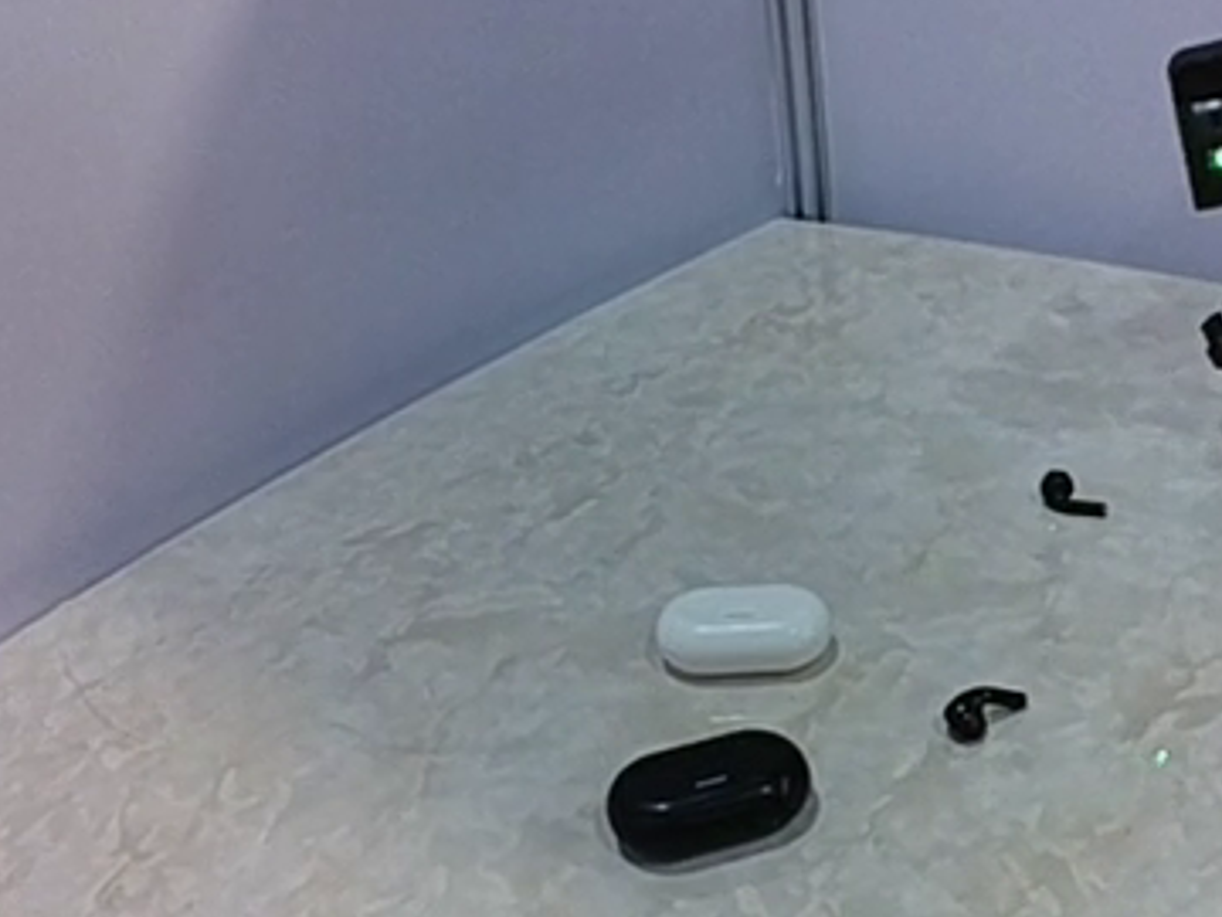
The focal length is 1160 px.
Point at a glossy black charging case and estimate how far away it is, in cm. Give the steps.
Position in the image: (690, 803)
Opposite edges: (613, 822), (810, 773)
Size in the image = sqrt((810 - 613)^2 + (822 - 773)^2) = 203 px
Physical size: about 6.6 cm
Depth = focal length * physical size / size in the image = 1160 * 6.6 / 203 = 37.7 cm
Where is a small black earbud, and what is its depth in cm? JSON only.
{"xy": [969, 711], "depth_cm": 40.4}
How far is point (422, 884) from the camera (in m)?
0.357
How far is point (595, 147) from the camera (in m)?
0.800
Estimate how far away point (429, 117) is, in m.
0.677
